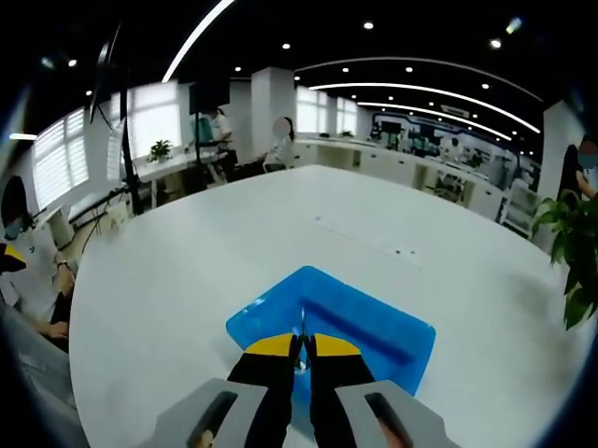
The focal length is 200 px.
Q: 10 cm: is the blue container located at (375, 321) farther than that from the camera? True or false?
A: True.
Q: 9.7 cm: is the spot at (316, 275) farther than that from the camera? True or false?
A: True.
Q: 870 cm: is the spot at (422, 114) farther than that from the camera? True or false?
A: False.
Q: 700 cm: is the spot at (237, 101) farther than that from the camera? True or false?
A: False.
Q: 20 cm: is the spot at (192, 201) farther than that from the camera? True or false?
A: True.
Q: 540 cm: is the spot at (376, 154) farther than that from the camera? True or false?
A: False.
